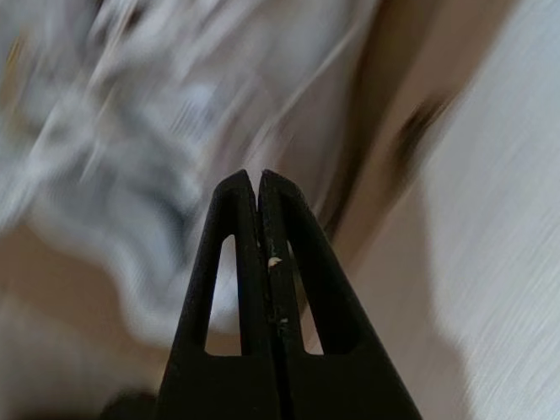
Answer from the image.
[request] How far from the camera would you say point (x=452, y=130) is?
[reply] 10.7 inches.
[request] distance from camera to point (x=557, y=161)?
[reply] 10.5 inches.
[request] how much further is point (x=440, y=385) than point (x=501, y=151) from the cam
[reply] 3.9 inches.
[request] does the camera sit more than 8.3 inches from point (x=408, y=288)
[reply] Yes.
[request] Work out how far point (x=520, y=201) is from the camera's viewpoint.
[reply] 11.1 inches.
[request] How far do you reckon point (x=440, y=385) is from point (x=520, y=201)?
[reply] 5.8 inches.
